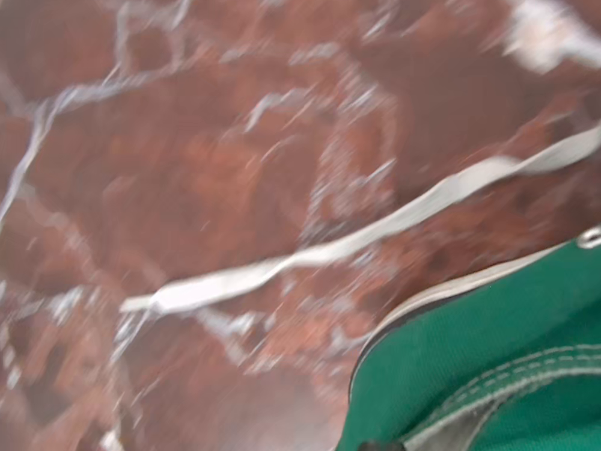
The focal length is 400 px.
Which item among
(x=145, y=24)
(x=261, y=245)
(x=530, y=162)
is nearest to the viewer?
(x=530, y=162)

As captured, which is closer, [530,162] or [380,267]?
[530,162]

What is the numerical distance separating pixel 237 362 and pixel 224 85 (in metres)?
0.11

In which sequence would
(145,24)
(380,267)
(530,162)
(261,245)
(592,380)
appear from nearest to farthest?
(592,380), (530,162), (380,267), (261,245), (145,24)

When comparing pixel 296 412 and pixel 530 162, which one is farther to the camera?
pixel 296 412

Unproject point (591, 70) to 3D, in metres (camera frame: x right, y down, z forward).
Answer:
(0.101, -0.051, 0.126)

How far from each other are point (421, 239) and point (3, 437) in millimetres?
227

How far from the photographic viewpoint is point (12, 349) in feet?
0.76

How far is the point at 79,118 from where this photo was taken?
0.713 ft

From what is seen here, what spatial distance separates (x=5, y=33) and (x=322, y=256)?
0.651 feet

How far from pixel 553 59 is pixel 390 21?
0.06 meters

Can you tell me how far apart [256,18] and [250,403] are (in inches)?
6.00

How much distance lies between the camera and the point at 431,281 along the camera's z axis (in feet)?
0.48

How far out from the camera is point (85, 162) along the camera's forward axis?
0.21 meters

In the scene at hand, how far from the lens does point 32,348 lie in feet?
0.74

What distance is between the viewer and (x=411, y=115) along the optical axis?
0.15 m

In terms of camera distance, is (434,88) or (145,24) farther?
(145,24)

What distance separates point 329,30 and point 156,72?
8.3 cm

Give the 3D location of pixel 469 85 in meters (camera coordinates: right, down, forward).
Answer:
(0.063, -0.049, 0.143)

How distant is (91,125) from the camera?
21.4cm

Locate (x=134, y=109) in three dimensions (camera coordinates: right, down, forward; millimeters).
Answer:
(-73, -49, 205)

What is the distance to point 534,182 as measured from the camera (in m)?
0.13

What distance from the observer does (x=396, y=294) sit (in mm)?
153
